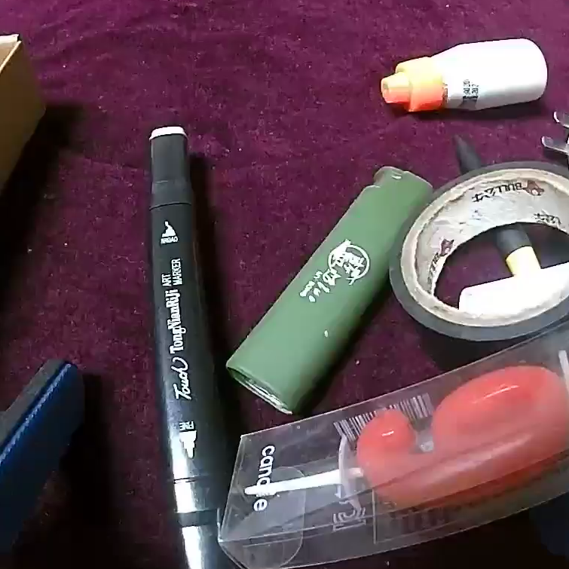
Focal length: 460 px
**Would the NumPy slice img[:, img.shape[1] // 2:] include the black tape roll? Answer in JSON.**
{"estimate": "yes"}

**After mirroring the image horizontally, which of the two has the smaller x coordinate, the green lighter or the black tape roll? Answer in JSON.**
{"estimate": "the black tape roll"}

